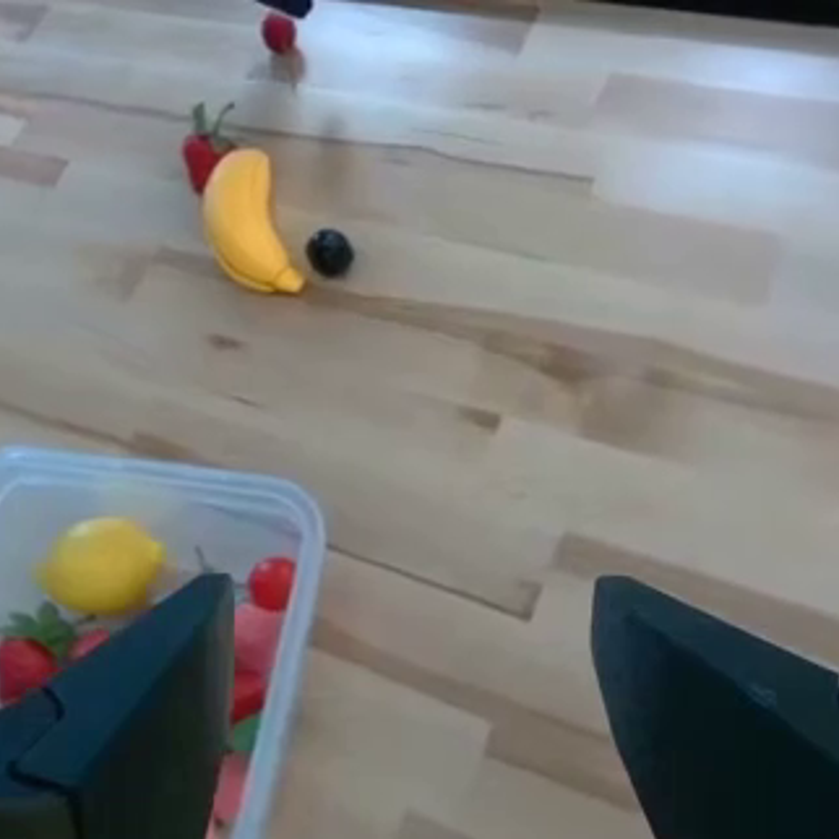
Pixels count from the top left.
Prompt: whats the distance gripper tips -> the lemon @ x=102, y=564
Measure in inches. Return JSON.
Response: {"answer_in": 11.1}

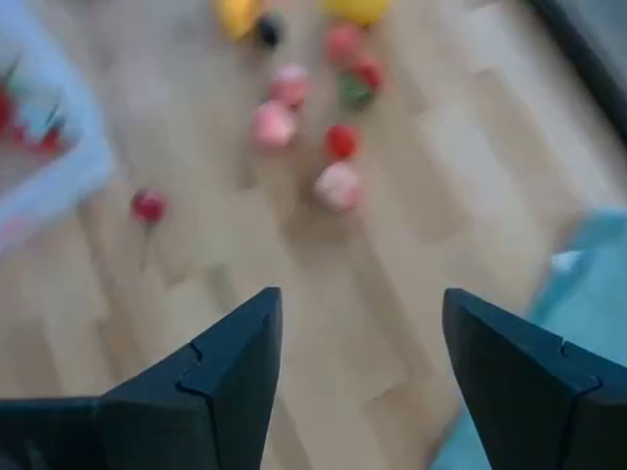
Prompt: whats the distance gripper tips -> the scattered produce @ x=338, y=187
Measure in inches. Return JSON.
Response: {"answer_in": 7.6}

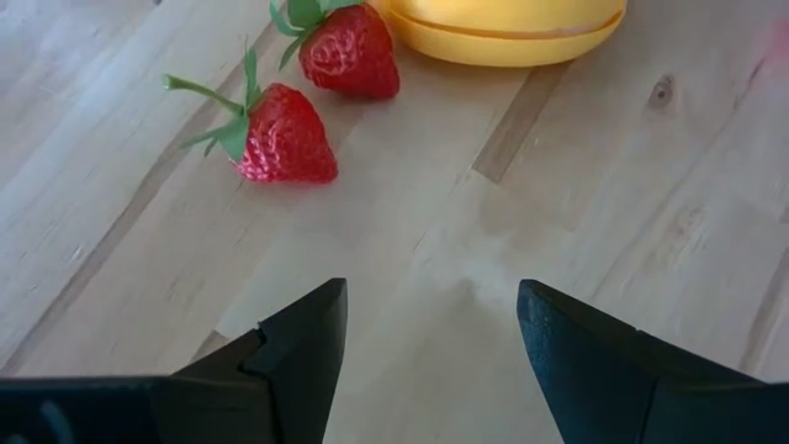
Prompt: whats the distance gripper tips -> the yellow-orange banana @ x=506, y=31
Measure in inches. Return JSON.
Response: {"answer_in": 3.4}

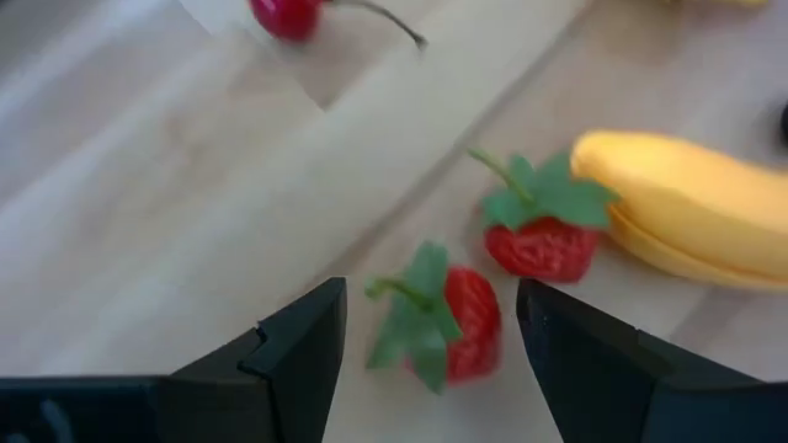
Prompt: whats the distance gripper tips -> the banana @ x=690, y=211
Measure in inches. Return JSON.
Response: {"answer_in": 2.8}

